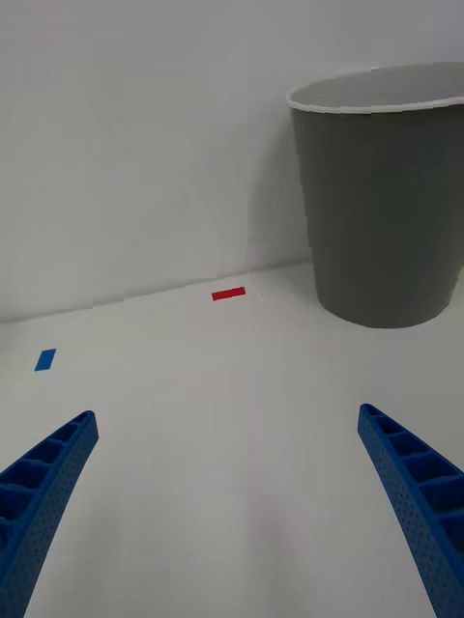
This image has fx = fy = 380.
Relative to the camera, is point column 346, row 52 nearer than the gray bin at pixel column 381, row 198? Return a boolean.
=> false
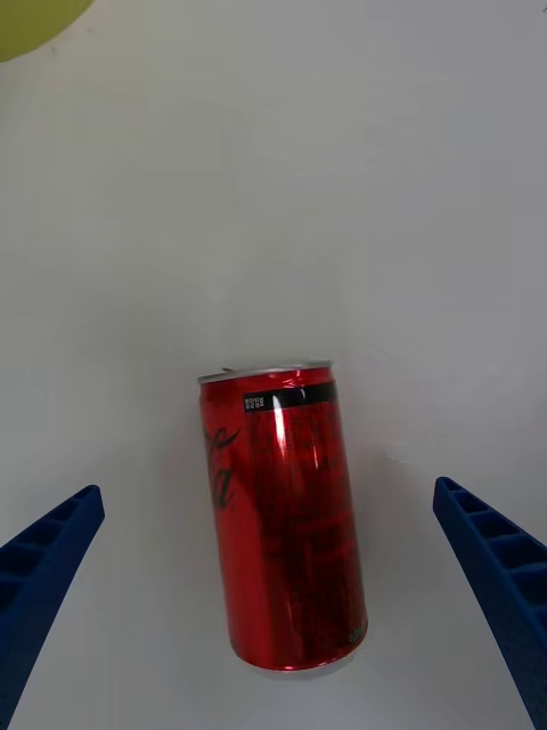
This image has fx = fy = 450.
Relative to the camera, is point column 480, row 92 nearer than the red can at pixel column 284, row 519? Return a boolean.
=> false
